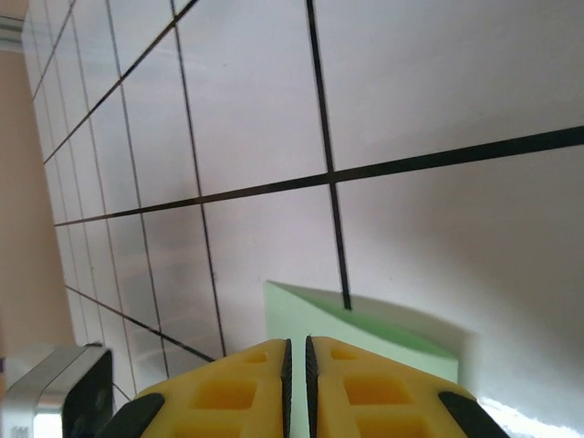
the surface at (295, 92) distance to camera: 13.7 centimetres
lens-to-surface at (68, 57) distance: 36.9 centimetres
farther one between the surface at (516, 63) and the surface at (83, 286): The surface at (83, 286)
